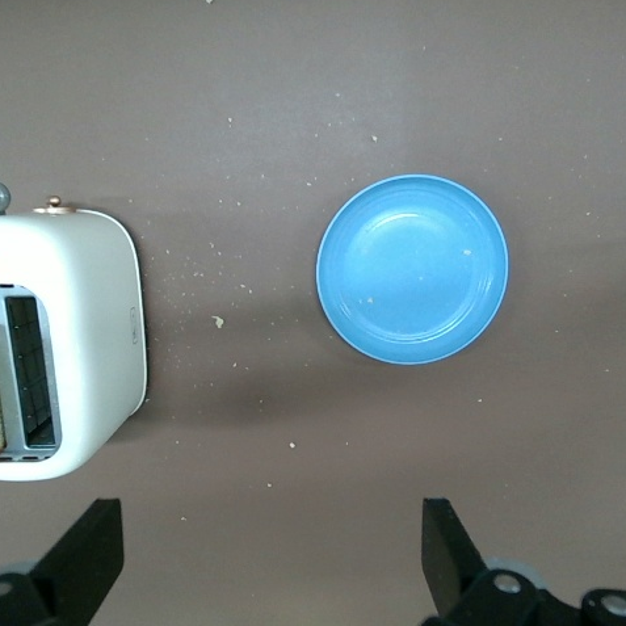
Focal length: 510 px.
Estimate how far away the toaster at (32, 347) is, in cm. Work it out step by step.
Physical span ≈ 21.9 cm
Edge pixels: (21, 213), (44, 478)
Apparent span = √((44 - 21)² + (478 - 213)²) = 266 px
Depth = focal length · physical span / apparent span = 510 · 21.9 / 266 = 42.0 cm
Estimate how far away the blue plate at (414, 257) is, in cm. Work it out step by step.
Physical span ≈ 19.8 cm
Edge pixels: (316, 269), (507, 269)
Apparent span = 507 - 316 = 191 px
Depth = focal length · physical span / apparent span = 510 · 19.8 / 191 = 52.9 cm
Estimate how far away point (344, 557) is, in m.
0.626
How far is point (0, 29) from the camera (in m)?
0.500
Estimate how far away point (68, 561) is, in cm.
11.7
